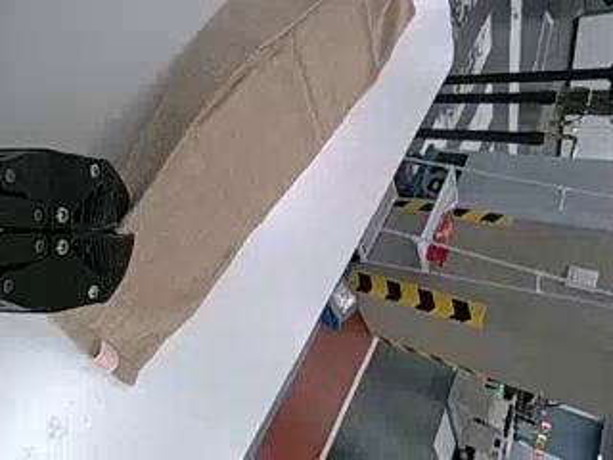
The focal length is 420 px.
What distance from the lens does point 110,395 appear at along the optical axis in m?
0.39

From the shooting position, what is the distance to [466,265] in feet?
7.92

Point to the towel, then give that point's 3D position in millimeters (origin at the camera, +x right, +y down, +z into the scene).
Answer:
(246,163), at (-69, -75, 468)

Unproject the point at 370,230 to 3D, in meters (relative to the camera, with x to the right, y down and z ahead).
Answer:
(0.389, 0.005, 2.605)

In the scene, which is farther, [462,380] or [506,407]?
[506,407]

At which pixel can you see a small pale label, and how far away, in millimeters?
(104, 355), 360 millimeters

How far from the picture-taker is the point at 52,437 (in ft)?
1.12

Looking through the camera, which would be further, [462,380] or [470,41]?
[462,380]

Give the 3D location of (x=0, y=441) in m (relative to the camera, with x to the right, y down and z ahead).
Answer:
(-0.240, 0.167, 0.307)

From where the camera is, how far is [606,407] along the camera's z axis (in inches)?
92.09

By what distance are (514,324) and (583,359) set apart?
319 millimetres

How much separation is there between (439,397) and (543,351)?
3.96 metres

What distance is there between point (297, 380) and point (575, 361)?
1393 millimetres

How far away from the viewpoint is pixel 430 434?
564.3 cm

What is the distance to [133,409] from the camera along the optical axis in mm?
410

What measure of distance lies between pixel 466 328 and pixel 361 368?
104.8 centimetres

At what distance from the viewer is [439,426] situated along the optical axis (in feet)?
19.93

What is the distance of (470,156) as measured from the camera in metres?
2.87

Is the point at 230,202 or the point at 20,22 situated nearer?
the point at 20,22
